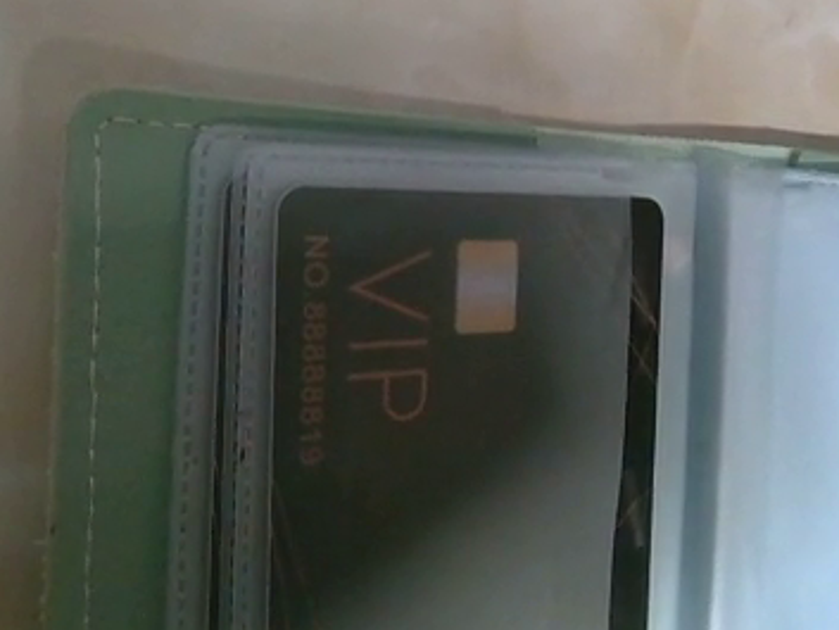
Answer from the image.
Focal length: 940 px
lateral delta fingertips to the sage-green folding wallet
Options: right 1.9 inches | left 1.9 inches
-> right 1.9 inches
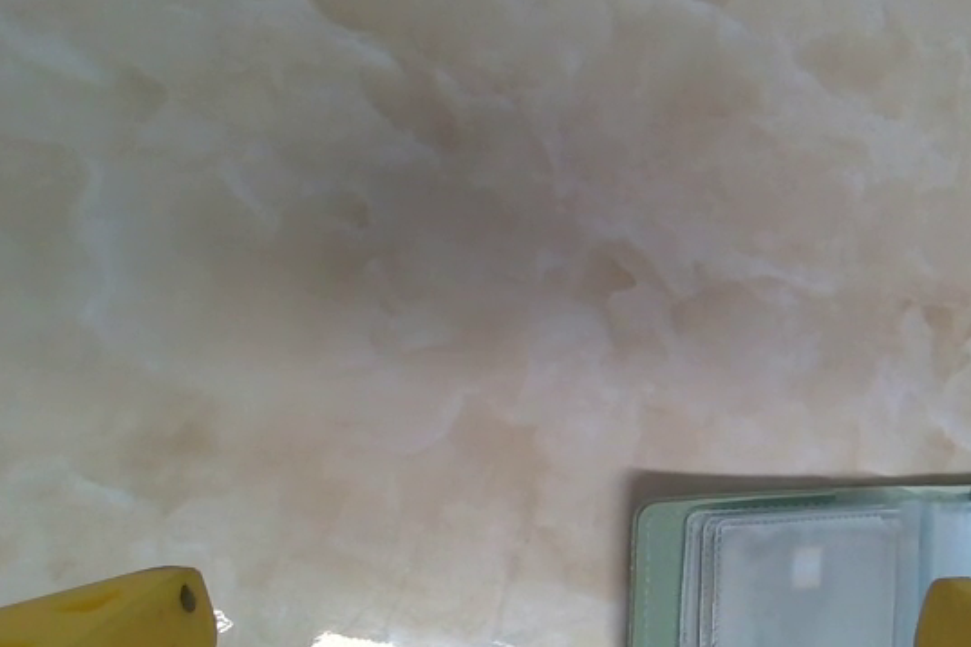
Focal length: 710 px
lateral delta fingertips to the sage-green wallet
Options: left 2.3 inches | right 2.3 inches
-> right 2.3 inches
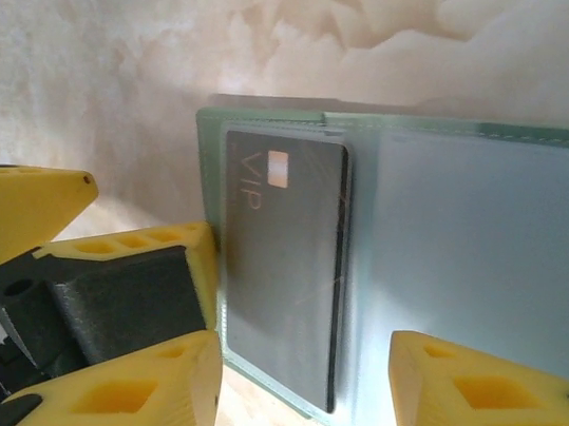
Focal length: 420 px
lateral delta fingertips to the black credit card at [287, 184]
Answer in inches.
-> left 0.2 inches
